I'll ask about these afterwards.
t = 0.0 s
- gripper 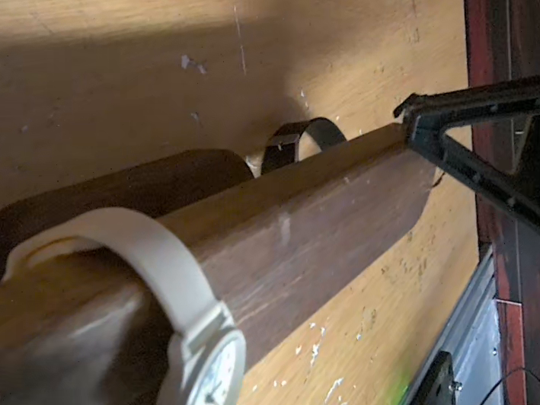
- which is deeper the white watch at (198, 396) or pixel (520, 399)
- pixel (520, 399)
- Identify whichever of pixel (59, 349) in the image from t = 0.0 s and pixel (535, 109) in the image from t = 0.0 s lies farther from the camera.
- pixel (535, 109) in the image from t = 0.0 s
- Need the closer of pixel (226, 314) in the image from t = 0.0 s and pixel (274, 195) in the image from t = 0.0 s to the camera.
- pixel (226, 314) in the image from t = 0.0 s
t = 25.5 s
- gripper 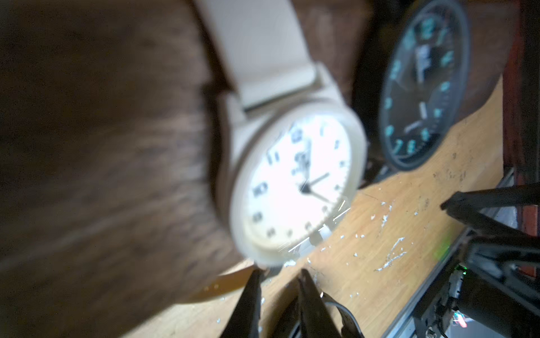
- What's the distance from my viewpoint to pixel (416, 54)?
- 1.9 inches
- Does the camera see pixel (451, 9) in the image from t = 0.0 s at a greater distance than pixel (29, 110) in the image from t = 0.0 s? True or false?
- true
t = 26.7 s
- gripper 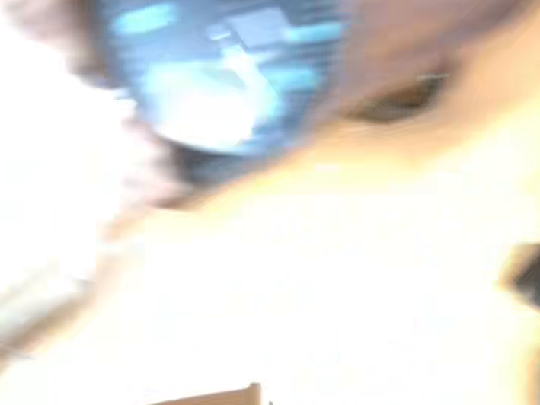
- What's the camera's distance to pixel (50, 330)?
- 5.5 inches
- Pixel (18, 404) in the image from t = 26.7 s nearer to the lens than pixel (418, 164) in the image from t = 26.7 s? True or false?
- true
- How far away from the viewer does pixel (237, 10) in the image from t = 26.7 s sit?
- 2.7 inches
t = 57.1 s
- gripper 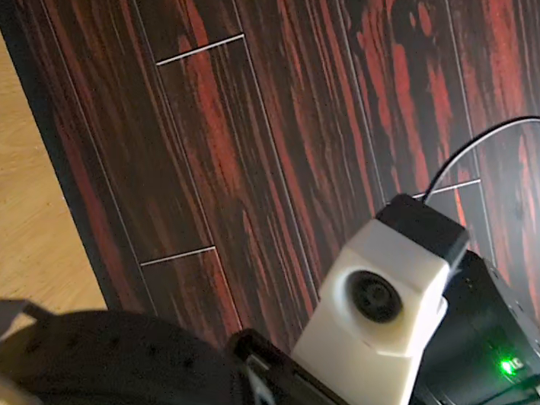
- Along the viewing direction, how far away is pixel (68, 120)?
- 25.0 inches
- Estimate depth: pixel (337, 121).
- 23.9 inches
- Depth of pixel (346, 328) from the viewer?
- 7.2 inches
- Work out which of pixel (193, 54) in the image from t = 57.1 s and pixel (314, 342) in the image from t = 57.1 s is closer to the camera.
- pixel (314, 342) in the image from t = 57.1 s
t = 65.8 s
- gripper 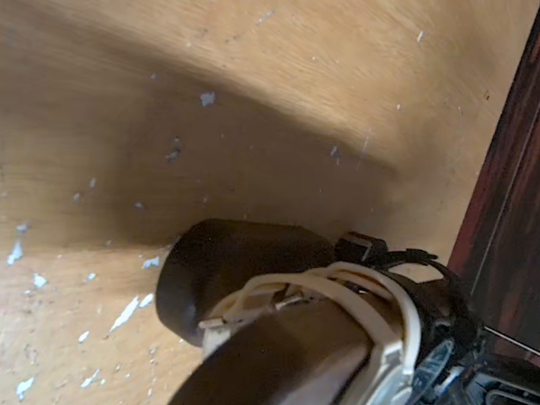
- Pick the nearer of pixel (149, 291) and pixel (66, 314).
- pixel (66, 314)
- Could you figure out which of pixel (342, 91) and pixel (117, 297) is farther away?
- pixel (342, 91)
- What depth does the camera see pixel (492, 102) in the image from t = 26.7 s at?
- 10.2 inches
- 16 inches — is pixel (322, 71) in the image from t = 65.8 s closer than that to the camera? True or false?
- true
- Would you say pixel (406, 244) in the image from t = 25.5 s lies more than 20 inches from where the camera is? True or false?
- false
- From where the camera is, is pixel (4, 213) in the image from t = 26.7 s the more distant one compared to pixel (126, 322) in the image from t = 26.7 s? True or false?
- false
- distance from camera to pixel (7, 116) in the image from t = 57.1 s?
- 21.6 inches
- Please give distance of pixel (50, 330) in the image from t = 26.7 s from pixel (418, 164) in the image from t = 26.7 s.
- 6.3 inches
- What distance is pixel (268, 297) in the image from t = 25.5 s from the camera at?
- 5.5 inches
